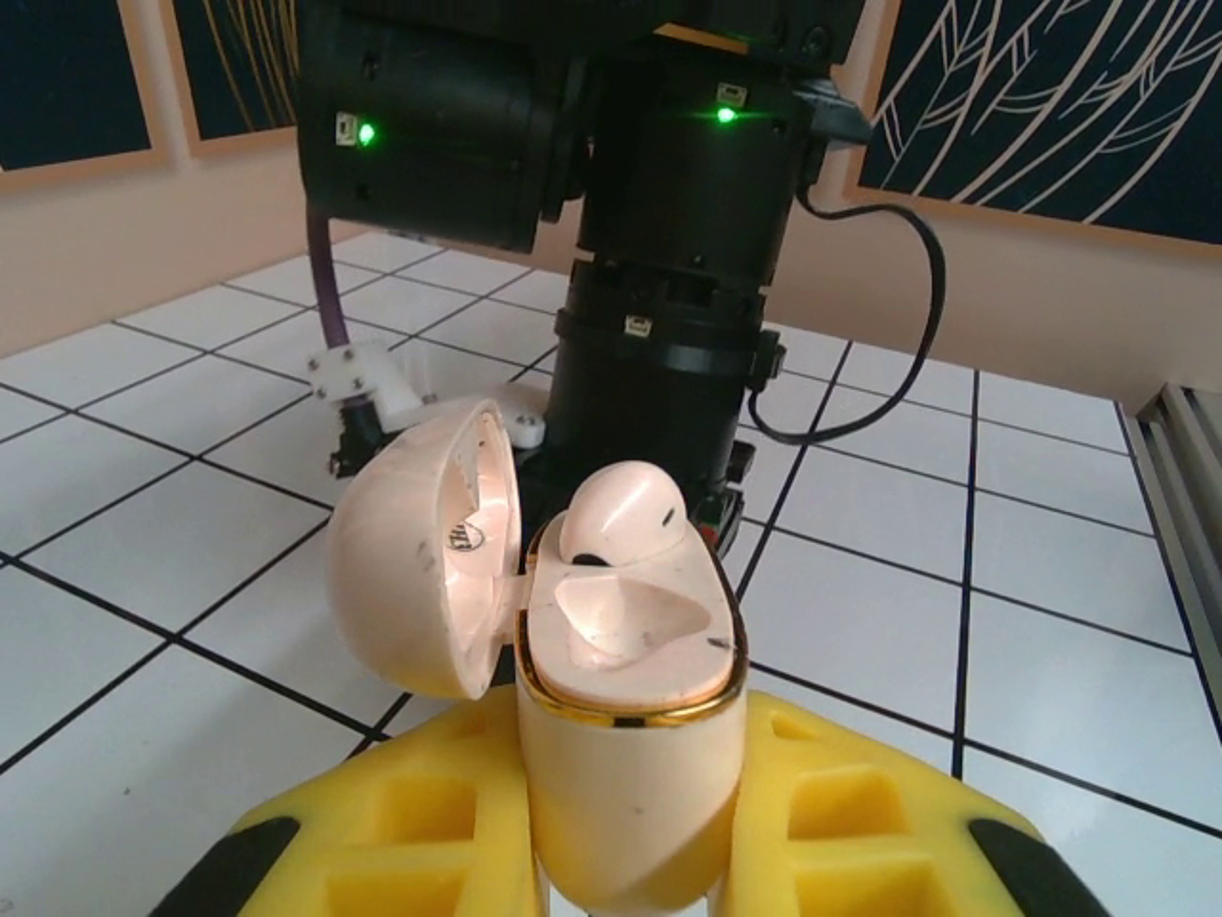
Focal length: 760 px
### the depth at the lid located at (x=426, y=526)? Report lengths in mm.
Approximately 61 millimetres.

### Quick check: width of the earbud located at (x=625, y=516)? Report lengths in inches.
Approximately 0.6 inches.

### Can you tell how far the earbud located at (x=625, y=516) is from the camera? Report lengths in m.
Approximately 0.087 metres.

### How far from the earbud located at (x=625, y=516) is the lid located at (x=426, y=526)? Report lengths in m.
Approximately 0.030 metres.

